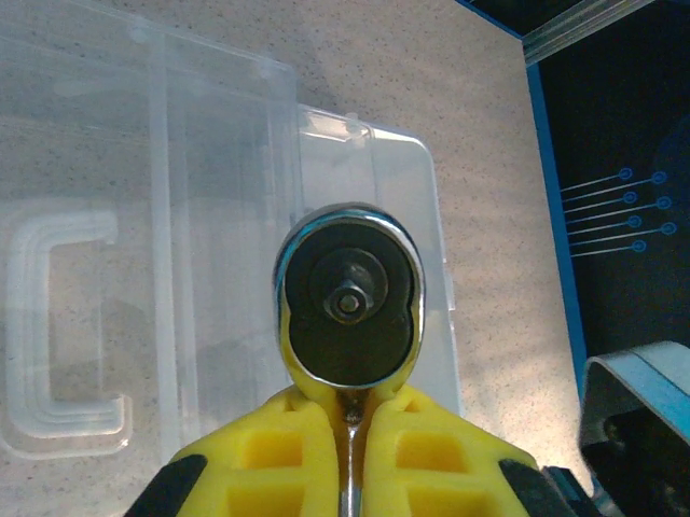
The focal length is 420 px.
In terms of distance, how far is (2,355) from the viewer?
22.1 centimetres

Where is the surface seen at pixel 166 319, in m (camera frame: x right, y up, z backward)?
(-0.118, -0.041, -0.276)

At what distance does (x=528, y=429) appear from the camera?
1.696 ft

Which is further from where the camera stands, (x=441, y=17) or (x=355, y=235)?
(x=441, y=17)

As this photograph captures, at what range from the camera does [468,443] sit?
6.6 centimetres

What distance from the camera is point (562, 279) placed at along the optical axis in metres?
0.652

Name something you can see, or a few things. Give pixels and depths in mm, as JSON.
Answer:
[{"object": "ratchet wrench", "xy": [346, 295], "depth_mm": 76}, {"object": "U-shaped moulded handle", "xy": [29, 323], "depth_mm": 228}]

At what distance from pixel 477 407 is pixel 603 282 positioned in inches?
13.52

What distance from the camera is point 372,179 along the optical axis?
41.2 centimetres

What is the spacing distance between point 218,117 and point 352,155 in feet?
0.433

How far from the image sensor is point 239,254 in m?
0.315

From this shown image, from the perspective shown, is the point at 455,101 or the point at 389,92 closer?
the point at 389,92

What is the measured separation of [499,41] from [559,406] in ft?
1.764

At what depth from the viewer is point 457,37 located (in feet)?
1.822

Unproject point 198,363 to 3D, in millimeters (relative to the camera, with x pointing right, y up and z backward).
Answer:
(-99, -72, -285)

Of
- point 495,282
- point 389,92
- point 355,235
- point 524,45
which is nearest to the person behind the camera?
point 355,235

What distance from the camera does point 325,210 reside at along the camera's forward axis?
78mm

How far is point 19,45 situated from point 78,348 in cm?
18.4
